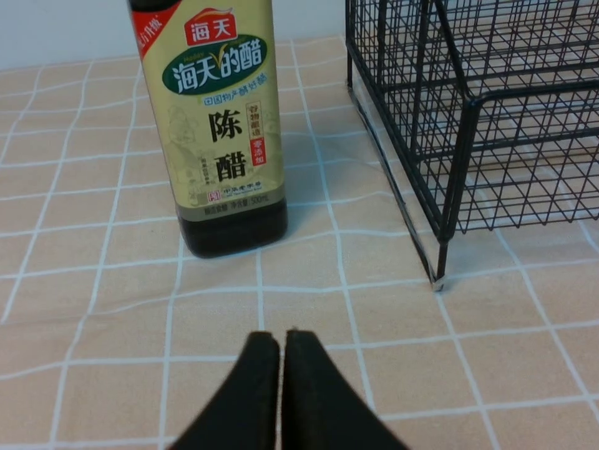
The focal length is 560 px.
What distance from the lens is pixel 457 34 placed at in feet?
1.738

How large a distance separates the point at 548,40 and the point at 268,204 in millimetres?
339

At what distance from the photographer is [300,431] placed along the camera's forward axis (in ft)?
0.283

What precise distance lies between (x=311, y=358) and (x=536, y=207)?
11.74 inches

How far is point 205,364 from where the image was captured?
11.14 inches

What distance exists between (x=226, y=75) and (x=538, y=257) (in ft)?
0.673

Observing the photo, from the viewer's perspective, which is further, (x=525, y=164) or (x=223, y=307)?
(x=525, y=164)

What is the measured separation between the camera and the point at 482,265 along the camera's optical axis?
328 mm

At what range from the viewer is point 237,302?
0.313 metres

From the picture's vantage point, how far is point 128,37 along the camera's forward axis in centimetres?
53.7

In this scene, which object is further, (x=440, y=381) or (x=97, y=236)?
(x=97, y=236)

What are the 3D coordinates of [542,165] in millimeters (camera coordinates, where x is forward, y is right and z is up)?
(388, 162, 39)

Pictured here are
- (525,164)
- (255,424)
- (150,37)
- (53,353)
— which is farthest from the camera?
(525,164)

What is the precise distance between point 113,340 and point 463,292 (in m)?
0.191

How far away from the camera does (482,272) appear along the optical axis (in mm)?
324

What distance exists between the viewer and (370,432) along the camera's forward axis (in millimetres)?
79

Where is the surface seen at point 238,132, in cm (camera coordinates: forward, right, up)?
(27.5, -3.0, 4.5)

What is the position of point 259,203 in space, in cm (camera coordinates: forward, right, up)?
(31.3, -2.2, 1.2)

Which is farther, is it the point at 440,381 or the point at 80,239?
the point at 80,239

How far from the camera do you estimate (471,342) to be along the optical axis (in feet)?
0.953

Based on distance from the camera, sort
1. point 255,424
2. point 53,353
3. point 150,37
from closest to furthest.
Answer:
point 255,424, point 150,37, point 53,353

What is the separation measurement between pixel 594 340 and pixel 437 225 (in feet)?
0.310

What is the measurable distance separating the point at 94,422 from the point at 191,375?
0.049 meters
